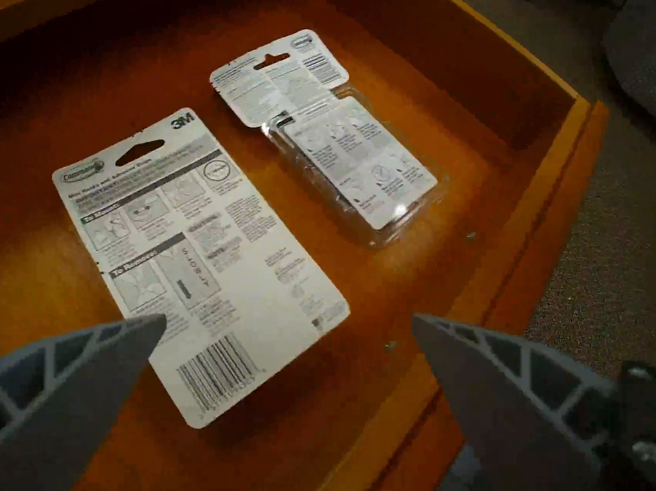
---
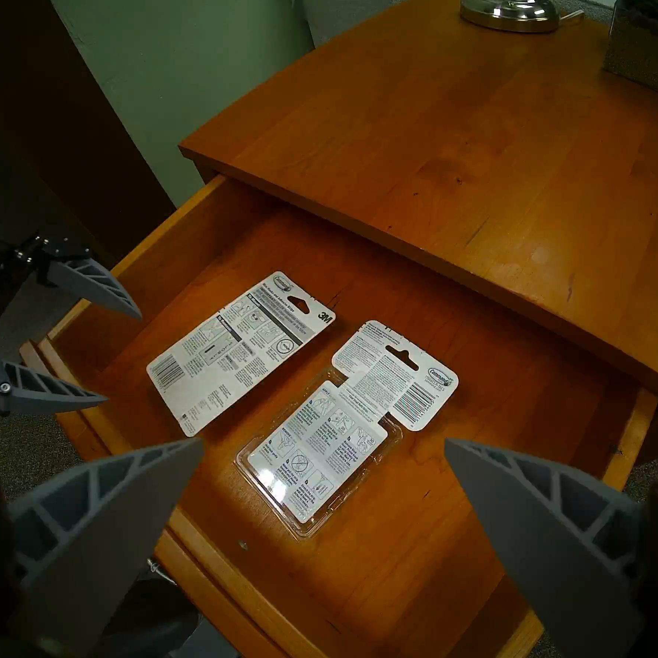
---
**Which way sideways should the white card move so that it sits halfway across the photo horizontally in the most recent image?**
right

